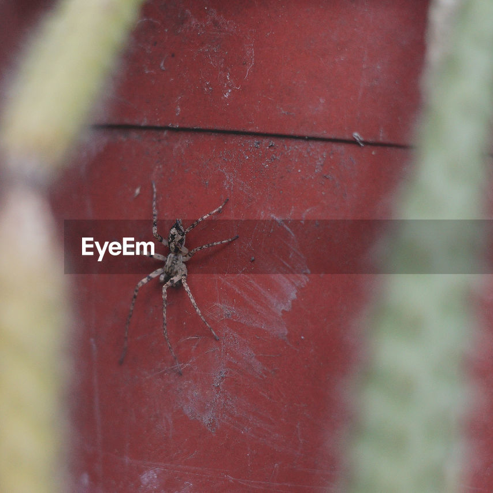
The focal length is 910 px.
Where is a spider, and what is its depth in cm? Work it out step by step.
Location: (172, 270)
Opposite edges: (120, 363), (224, 200)
Size in pixels = √((224 − 120)² + (363 − 200)²) = 193 px
Real size ≈ 3.1 cm
Depth = focal length × real size / size in pixels = 910 × 3.1 / 193 = 14.6 cm
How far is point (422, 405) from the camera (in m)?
0.09
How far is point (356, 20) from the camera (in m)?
0.13
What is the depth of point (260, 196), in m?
0.13
